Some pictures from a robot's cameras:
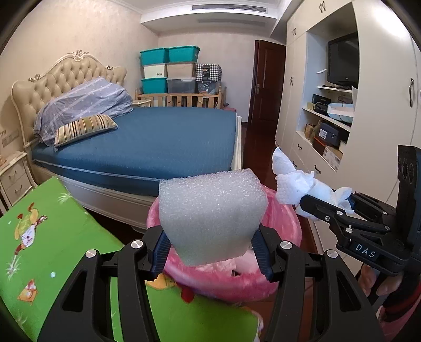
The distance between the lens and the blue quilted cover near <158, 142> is 0.875 m.
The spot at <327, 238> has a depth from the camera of 0.790 m.
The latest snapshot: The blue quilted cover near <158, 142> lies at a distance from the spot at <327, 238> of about 1.207 m.
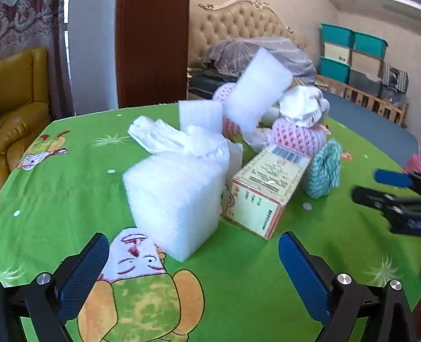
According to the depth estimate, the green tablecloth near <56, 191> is 0.215 m from the camera.
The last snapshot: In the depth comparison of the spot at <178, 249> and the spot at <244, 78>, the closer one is the spot at <178, 249>.
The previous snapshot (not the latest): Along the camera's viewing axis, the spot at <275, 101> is 3.117 m out.
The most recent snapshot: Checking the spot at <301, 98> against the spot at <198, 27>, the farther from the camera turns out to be the spot at <198, 27>.
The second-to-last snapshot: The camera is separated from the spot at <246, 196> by 0.081 m.
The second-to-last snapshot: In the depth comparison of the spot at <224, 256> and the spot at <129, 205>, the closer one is the spot at <224, 256>.
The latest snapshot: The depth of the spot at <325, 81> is 3.006 m.
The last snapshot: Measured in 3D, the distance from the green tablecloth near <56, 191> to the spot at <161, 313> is 0.202 m.
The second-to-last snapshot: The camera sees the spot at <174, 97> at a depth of 2.834 m.
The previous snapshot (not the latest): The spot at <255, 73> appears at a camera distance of 2.988 m.
